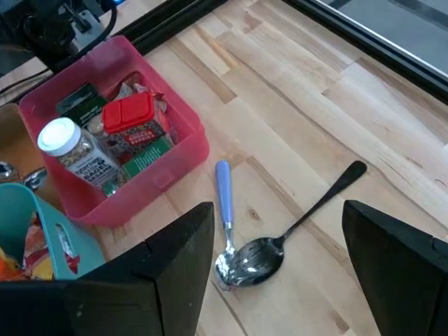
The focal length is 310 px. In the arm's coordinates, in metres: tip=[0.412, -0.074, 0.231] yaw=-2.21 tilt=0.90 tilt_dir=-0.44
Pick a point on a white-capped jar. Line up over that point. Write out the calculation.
White-capped jar: at (76, 154)
Going straight down, the gripper lands at: (324, 296)
Gap right in the picture: about -0.263 m
Gap up in the picture: about 0.149 m
Picture right, in the arm's axes = (cos(yaw), sin(yaw)) = (cos(-2.21), sin(-2.21)) = (-0.597, -0.803)
Picture up, in the arm's axes = (-sin(yaw), cos(yaw)) = (0.803, -0.597)
Move = gap right * picture right + gap up * picture up = -0.263 * (-0.597, -0.803) + 0.149 * (0.803, -0.597) = (0.277, 0.122) m
New position = tip + move = (0.412, -0.074) + (0.277, 0.122) = (0.689, 0.048) m
Distance to move = sqrt(0.277^2 + 0.122^2) = 0.303 m
Already lined up (within 0.02 m)? 0.303 >= 0.02, so no
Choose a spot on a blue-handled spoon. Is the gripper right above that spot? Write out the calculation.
Blue-handled spoon: at (225, 210)
Going straight down, the gripper lands at: (324, 296)
Gap right in the picture: about -0.108 m
Gap up in the picture: about 0.099 m
Picture right, in the arm's axes = (cos(yaw), sin(yaw)) = (cos(-2.21), sin(-2.21)) = (-0.597, -0.803)
Picture up, in the arm's axes = (-sin(yaw), cos(yaw)) = (0.803, -0.597)
Move = gap right * picture right + gap up * picture up = -0.108 * (-0.597, -0.803) + 0.099 * (0.803, -0.597) = (0.144, 0.028) m
New position = tip + move = (0.412, -0.074) + (0.144, 0.028) = (0.556, -0.046) m
Distance to move = sqrt(0.144^2 + 0.028^2) = 0.147 m
Lined up (within 0.02 m)? 0.147 >= 0.02, so no
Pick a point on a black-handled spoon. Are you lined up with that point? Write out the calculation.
Black-handled spoon: at (340, 185)
Going straight down, the gripper lands at: (324, 296)
Gap right in the picture: about 0.031 m
Gap up in the picture: about 0.123 m
Picture right, in the arm's axes = (cos(yaw), sin(yaw)) = (cos(-2.21), sin(-2.21)) = (-0.597, -0.803)
Picture up, in the arm's axes = (-sin(yaw), cos(yaw)) = (0.803, -0.597)
Move = gap right * picture right + gap up * picture up = 0.031 * (-0.597, -0.803) + 0.123 * (0.803, -0.597) = (0.080, -0.098) m
New position = tip + move = (0.412, -0.074) + (0.080, -0.098) = (0.492, -0.172) m
Distance to move = sqrt(0.080^2 + (-0.098)^2) = 0.127 m
Lined up (within 0.02 m)? 0.127 >= 0.02, so no
